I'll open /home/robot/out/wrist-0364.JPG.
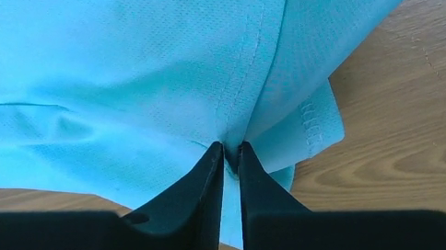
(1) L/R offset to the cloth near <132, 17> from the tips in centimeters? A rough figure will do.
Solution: left: 4
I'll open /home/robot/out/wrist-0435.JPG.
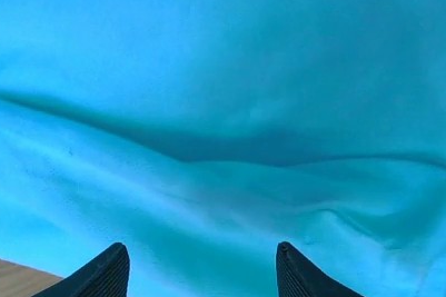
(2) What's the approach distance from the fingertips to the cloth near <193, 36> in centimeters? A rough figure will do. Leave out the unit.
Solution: 7
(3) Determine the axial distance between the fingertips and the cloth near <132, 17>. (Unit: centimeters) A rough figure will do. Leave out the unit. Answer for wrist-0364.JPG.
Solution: 4
